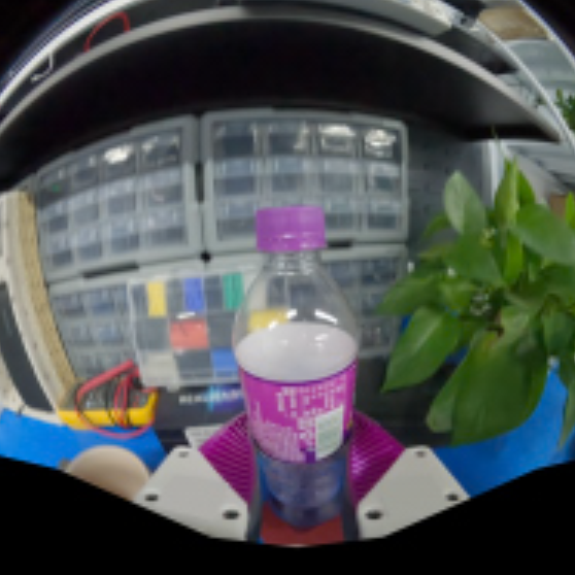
The distance between the lens and point (183, 381) is 11.6 inches.
The distance between the lens and point (384, 78) is 11.1 inches.
The distance between the lens and point (233, 391) is 11.7 inches.
The distance between the lens and point (400, 394) is 9.6 inches.
The distance between the lens and point (143, 323) is 11.2 inches.
The distance between the lens and point (307, 106) is 16.4 inches.
From the lens, point (517, 217) is about 6.7 inches away.
In the real scene, point (400, 394) and point (233, 391) are separated by 7.4 inches, point to point.
